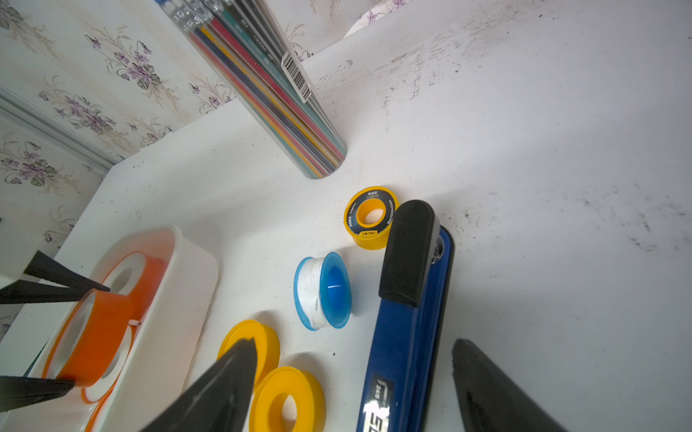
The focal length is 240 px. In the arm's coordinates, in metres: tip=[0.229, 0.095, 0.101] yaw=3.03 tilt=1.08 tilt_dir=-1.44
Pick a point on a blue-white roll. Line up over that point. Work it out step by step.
Blue-white roll: pixel (320, 281)
Spot straight below the gripper: (388, 361)
Offset right in the picture ≈ -0.045 m
Offset up in the picture ≈ 0.047 m
Picture right, in the arm's axes = (cos(yaw), sin(yaw)) = (cos(3.03), sin(3.03)) = (-0.994, 0.111)
Picture up, in the arm's axes = (-sin(yaw), cos(yaw)) = (-0.111, -0.994)
Move = offset right * picture right + offset up * picture up = -0.045 * (-0.994, 0.111) + 0.047 * (-0.111, -0.994) = (0.040, -0.052) m
Target = tip + move = (0.229, 0.095) + (0.040, -0.052) = (0.269, 0.043) m
Distance to move = sqrt(0.040^2 + (-0.052)^2) = 0.066 m
Already lined up (within 0.02 m)? 0.066 >= 0.02, so no
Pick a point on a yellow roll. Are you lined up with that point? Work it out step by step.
Yellow roll: pixel (368, 233)
Spot straight below the gripper: (388, 361)
Offset right in the picture ≈ -0.018 m
Offset up in the picture ≈ 0.094 m
Picture right, in the arm's axes = (cos(yaw), sin(yaw)) = (cos(3.03), sin(3.03)) = (-0.994, 0.111)
Picture up, in the arm's axes = (-sin(yaw), cos(yaw)) = (-0.111, -0.994)
Move = offset right * picture right + offset up * picture up = -0.018 * (-0.994, 0.111) + 0.094 * (-0.111, -0.994) = (0.007, -0.095) m
Target = tip + move = (0.229, 0.095) + (0.007, -0.095) = (0.236, 0.000) m
Distance to move = sqrt(0.007^2 + (-0.095)^2) = 0.095 m
Lined up (within 0.02 m)? 0.095 >= 0.02, so no
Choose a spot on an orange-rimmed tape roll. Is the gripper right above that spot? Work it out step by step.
Orange-rimmed tape roll: pixel (90, 336)
Spot straight below the gripper: (388, 361)
Offset right in the picture ≈ -0.224 m
Offset up in the picture ≈ 0.016 m
Picture right, in the arm's axes = (cos(yaw), sin(yaw)) = (cos(3.03), sin(3.03)) = (-0.994, 0.111)
Picture up, in the arm's axes = (-sin(yaw), cos(yaw)) = (-0.111, -0.994)
Move = offset right * picture right + offset up * picture up = -0.224 * (-0.994, 0.111) + 0.016 * (-0.111, -0.994) = (0.221, -0.041) m
Target = tip + move = (0.229, 0.095) + (0.221, -0.041) = (0.450, 0.054) m
Distance to move = sqrt(0.221^2 + (-0.041)^2) = 0.225 m
Lined up (within 0.02 m)? 0.225 >= 0.02, so no
